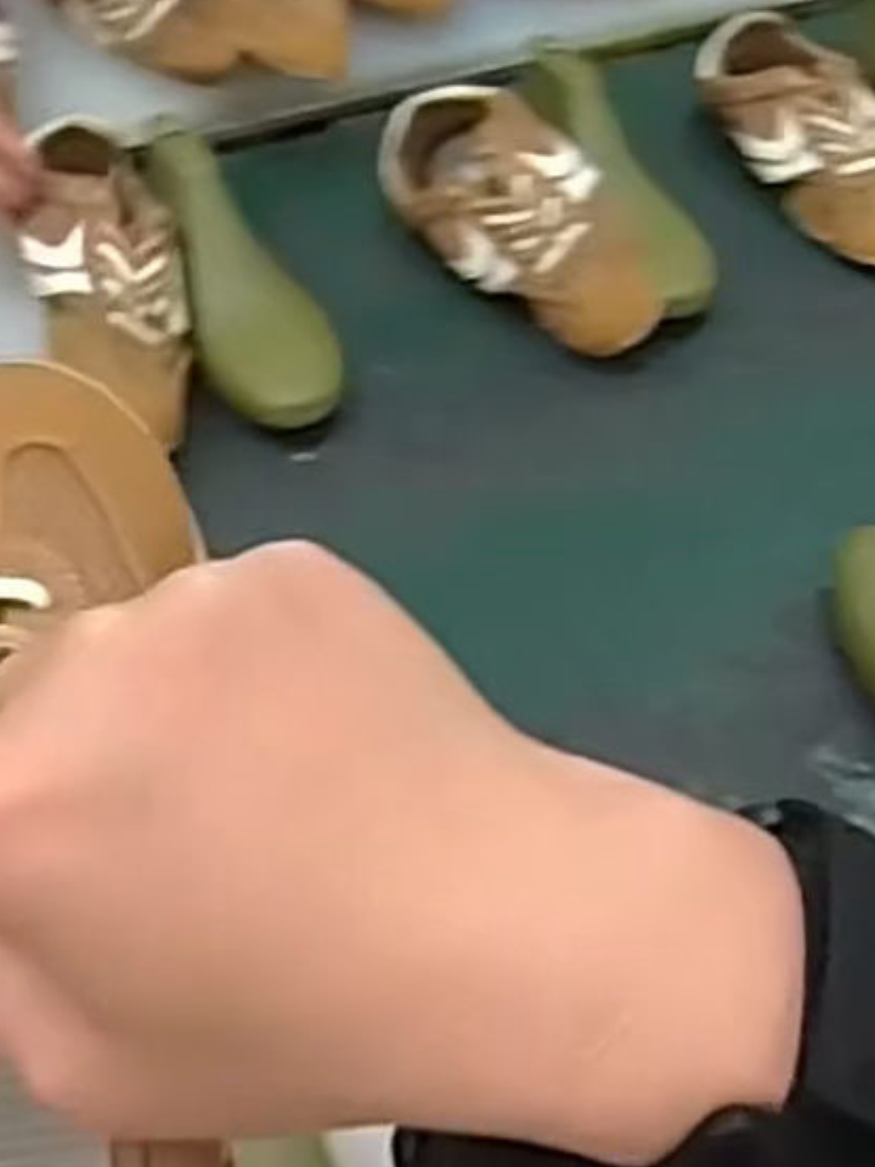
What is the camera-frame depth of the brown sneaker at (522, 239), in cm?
102.3
